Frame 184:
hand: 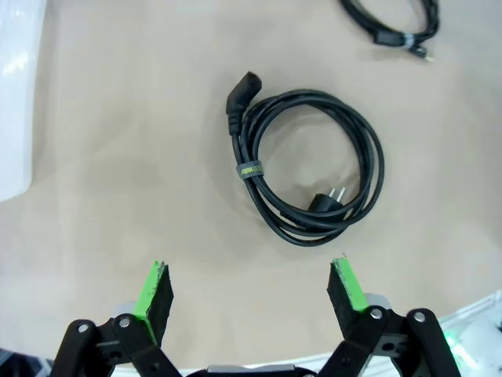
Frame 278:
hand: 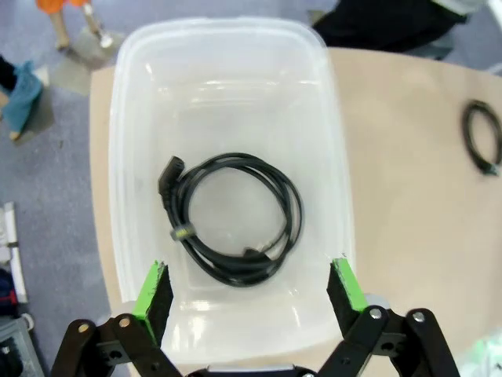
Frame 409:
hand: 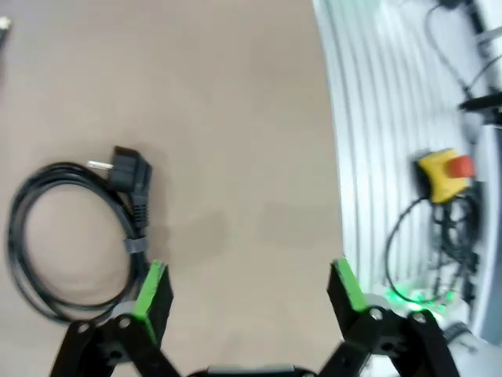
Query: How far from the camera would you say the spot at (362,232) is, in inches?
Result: 18
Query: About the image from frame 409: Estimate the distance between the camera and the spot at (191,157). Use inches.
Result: 10
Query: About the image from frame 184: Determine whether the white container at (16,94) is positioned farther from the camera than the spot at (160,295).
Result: yes
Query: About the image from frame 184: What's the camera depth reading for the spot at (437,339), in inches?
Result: 3
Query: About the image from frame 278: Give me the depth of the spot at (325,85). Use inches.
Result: 10
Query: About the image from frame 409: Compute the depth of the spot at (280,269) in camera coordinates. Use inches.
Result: 11
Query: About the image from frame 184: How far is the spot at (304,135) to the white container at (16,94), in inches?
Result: 14
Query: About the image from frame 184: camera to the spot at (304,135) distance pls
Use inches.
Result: 11
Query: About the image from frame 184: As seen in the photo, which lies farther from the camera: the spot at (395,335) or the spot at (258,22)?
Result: spot at (258,22)
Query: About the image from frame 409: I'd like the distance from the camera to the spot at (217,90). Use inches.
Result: 10
